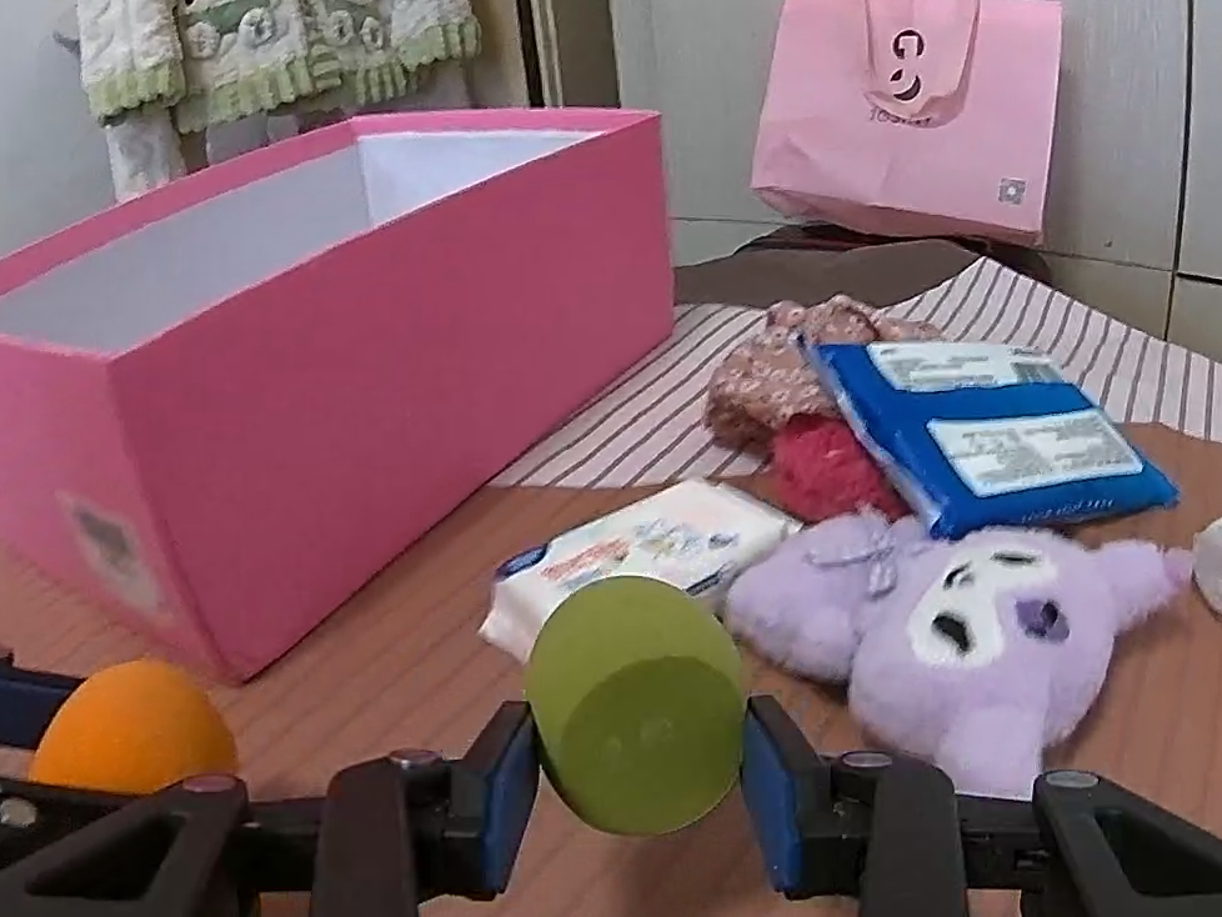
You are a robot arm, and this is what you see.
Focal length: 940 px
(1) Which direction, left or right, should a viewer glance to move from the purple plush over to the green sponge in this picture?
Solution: left
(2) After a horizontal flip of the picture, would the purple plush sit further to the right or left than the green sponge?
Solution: left
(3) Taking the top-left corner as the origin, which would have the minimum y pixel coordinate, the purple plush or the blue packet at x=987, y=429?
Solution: the blue packet
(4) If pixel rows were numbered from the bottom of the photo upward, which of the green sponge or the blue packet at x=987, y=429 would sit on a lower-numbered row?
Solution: the green sponge
